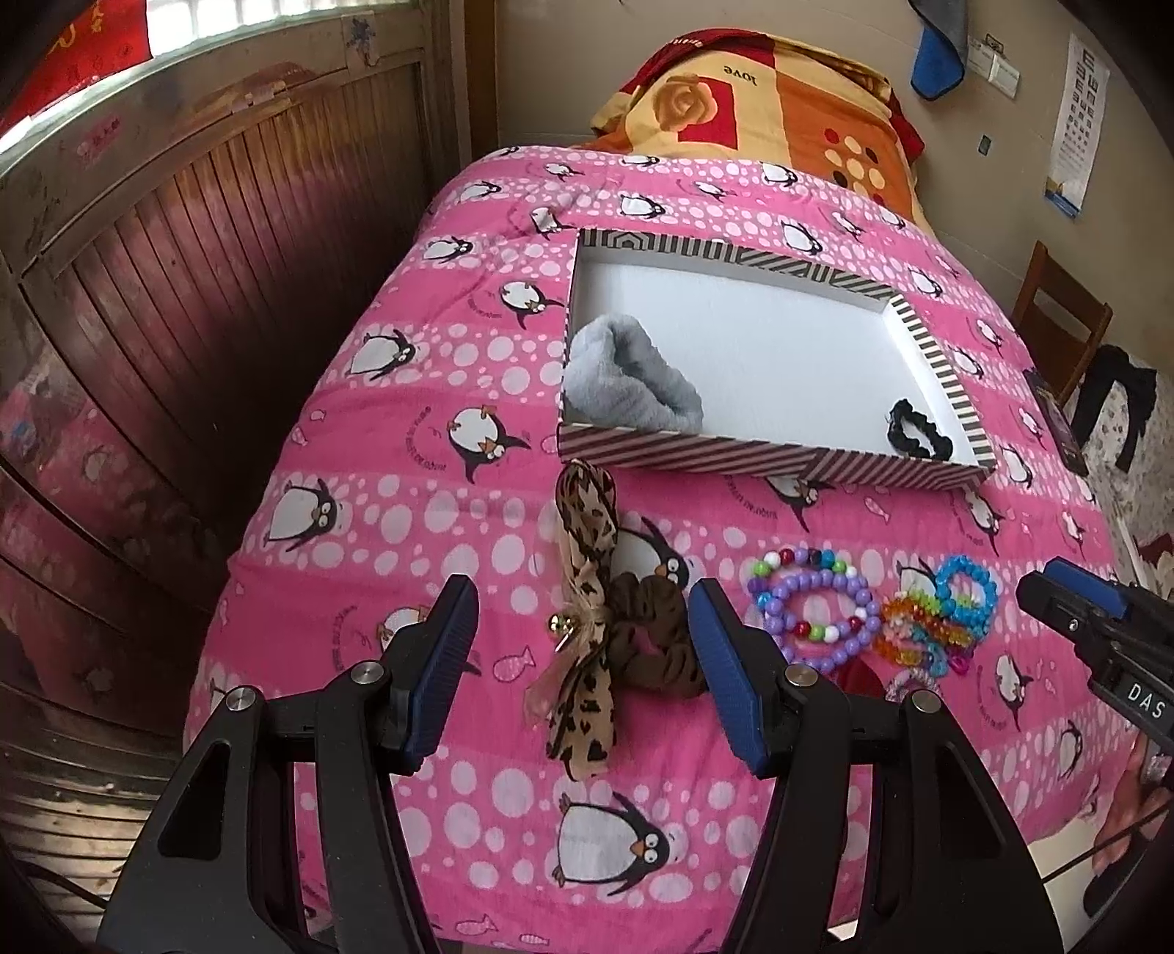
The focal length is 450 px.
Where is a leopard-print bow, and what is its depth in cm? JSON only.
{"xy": [596, 627], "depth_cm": 19.3}
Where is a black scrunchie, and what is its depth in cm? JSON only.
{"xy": [902, 415], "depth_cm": 29.4}
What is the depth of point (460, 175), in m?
0.483
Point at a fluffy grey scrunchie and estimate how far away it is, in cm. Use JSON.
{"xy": [617, 379], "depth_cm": 21.2}
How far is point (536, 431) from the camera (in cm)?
27.1
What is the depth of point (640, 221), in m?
0.426
